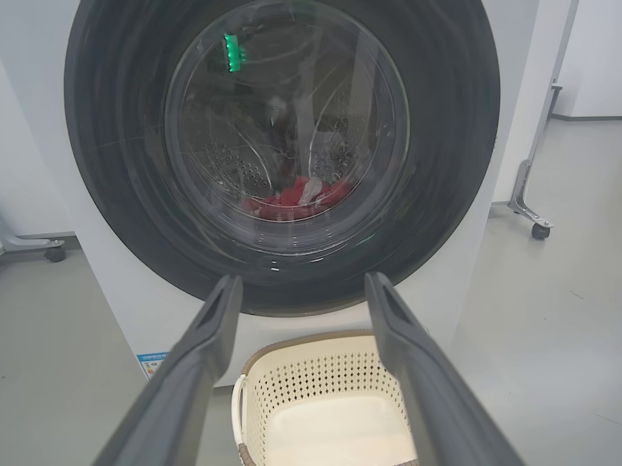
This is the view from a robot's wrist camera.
Say which is more distant from the camera: the spot at (567, 94) or the spot at (41, 211).
=> the spot at (567, 94)
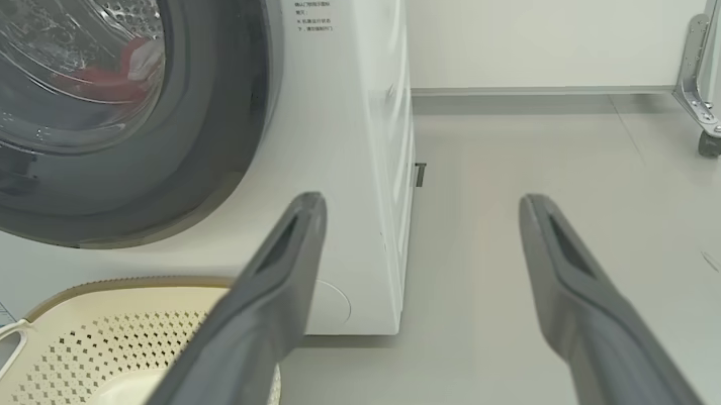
Say which is more distant from the camera: the spot at (377, 122) or the spot at (202, 16).
=> the spot at (377, 122)
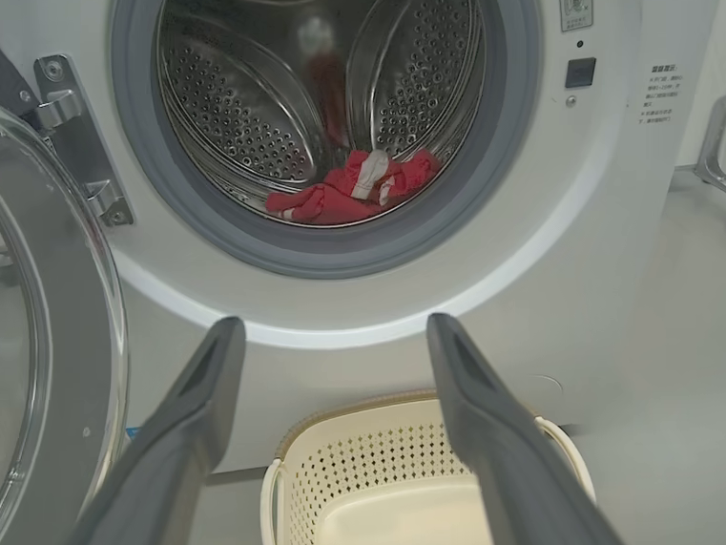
Say which is more distant from the camera: the spot at (719, 112) or the spot at (555, 269).
=> the spot at (719, 112)
